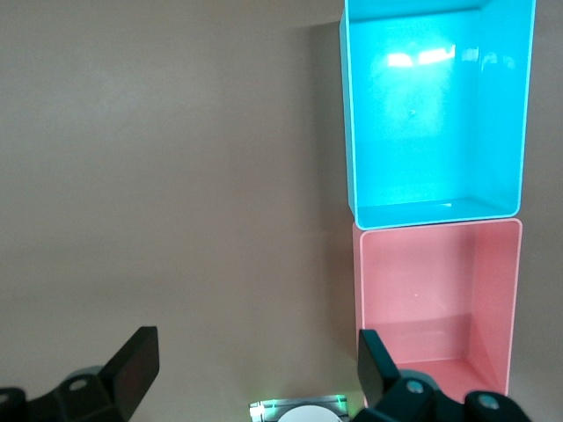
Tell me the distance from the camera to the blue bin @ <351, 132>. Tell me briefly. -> Approximately 47.9 centimeters.
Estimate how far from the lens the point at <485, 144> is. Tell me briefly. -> About 54.3 centimeters.
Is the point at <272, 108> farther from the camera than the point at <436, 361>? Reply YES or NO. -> NO
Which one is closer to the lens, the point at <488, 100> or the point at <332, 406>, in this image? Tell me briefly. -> The point at <488, 100>, by the look of it.
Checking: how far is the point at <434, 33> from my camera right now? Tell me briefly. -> About 52.8 centimeters.
